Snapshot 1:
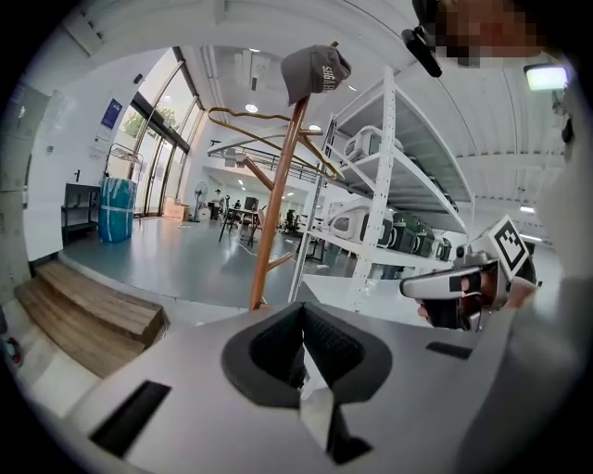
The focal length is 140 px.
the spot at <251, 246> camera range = 286.2 cm.
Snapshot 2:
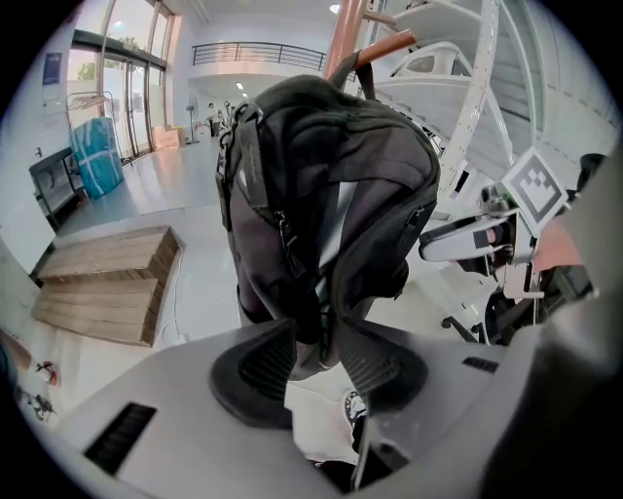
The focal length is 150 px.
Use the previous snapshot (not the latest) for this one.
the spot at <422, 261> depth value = 61.5 cm.
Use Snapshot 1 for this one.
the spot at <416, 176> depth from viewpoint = 50.4 cm.
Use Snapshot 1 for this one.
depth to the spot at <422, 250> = 87.5 cm.
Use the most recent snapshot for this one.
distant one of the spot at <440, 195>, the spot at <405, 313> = The spot at <405, 313>.
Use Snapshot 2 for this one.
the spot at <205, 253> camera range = 82.9 cm.
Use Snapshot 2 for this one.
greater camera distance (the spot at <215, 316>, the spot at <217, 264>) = The spot at <217, 264>.
